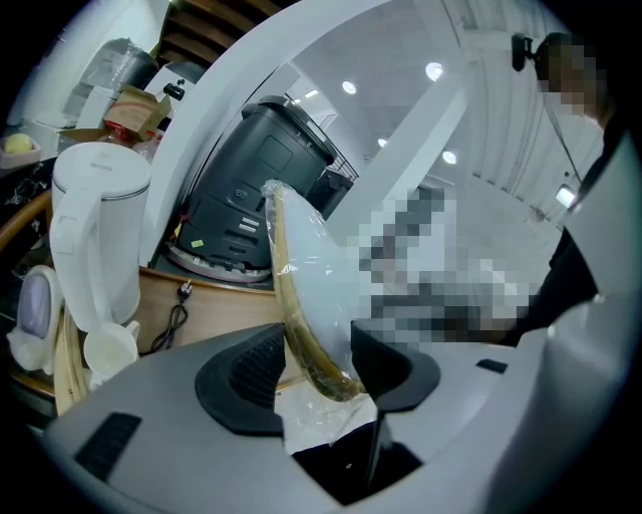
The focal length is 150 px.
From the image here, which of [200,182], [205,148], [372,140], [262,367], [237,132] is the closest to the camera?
[262,367]

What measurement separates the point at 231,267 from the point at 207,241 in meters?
0.214

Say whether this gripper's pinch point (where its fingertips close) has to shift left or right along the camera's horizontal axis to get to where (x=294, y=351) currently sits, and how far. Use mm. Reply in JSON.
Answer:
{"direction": "left", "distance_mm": 26}

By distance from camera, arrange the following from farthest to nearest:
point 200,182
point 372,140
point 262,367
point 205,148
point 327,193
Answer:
point 372,140, point 327,193, point 205,148, point 200,182, point 262,367

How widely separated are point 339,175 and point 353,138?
519.2 centimetres

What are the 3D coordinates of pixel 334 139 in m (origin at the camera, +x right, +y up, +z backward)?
(0.513, 3.982, -4.482)

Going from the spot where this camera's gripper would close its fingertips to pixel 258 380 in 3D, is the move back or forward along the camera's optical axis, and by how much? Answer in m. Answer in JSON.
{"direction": "back", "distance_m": 0.050}

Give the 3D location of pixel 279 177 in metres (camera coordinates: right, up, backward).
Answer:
(-0.209, 0.399, -0.721)

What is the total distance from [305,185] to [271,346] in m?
0.914

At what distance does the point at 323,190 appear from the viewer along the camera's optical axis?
116.4 centimetres

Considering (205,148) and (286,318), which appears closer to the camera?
(286,318)

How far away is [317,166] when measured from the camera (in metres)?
0.829

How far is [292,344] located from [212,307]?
341 mm

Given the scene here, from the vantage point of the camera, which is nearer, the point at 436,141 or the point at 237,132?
the point at 237,132

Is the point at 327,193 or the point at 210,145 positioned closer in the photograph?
the point at 210,145

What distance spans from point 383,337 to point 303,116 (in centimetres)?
84.2

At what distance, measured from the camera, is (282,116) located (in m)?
0.548

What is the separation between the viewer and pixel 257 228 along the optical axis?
0.816 metres

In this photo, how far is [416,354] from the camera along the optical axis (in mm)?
50

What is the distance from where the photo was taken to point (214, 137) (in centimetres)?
69.8

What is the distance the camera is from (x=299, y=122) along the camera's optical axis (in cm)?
58.3

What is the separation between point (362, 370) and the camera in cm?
7.7

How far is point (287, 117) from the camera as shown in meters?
0.559

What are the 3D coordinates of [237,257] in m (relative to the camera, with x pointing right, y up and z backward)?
(-0.495, -0.022, -0.841)

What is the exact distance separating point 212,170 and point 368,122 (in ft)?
19.993

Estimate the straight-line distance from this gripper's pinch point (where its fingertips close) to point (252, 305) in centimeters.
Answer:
38.2

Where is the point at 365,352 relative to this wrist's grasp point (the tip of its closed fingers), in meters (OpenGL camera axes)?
(0.018, -0.003, 0.035)
